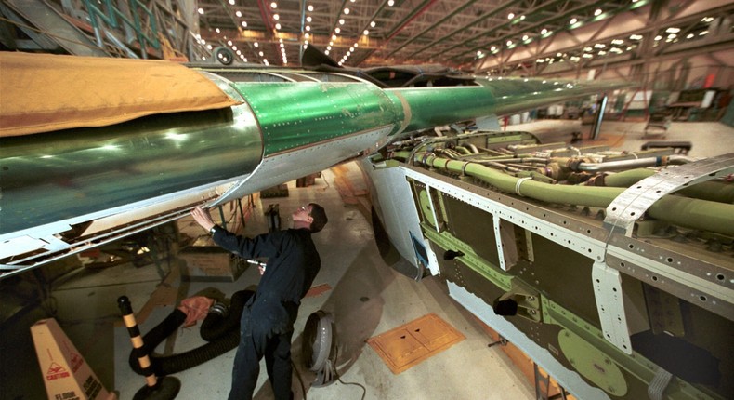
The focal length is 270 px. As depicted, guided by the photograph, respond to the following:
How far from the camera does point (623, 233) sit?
1328 millimetres

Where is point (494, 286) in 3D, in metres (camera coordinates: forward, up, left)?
(2.62, -0.85, -1.26)

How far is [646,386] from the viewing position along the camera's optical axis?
1.57m

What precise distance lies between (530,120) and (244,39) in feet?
67.4

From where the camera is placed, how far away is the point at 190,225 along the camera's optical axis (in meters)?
7.50

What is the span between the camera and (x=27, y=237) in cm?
148

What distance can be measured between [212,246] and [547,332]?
5.25 m

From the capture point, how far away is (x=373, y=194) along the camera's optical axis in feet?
17.8

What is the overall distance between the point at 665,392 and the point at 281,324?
2781 mm

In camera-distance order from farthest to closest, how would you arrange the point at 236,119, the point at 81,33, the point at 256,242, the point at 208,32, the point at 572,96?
the point at 208,32, the point at 572,96, the point at 81,33, the point at 256,242, the point at 236,119

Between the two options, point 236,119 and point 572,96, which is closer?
point 236,119

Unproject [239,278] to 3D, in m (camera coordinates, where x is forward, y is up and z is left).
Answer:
(5.18, -1.52, 2.48)

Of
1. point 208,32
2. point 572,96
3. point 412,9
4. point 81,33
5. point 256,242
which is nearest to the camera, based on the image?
point 256,242

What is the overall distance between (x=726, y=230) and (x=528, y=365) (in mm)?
2712

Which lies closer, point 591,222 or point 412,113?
point 591,222

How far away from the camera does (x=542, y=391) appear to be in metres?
2.75

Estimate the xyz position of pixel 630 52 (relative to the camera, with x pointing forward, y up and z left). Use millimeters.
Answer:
(16688, 9210, -16474)

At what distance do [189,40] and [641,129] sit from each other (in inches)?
580

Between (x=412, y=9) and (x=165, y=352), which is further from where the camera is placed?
(x=412, y=9)

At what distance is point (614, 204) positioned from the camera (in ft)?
4.61

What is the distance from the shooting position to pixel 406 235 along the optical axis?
14.6ft

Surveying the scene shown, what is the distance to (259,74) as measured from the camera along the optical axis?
3.09 metres

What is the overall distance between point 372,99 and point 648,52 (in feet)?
66.6
